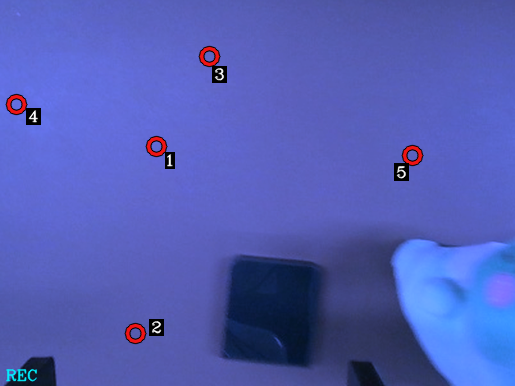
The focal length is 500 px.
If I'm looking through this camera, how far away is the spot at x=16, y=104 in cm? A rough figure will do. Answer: Around 40 cm
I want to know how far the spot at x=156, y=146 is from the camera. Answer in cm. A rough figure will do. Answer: Around 40 cm
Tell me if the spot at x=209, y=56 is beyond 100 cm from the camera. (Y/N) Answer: N
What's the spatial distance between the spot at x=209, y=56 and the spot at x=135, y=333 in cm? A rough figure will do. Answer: Around 24 cm
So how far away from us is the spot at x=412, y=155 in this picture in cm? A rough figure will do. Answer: Around 40 cm
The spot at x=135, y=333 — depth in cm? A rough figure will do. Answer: Around 41 cm
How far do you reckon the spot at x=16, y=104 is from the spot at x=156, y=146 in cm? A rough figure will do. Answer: Around 12 cm
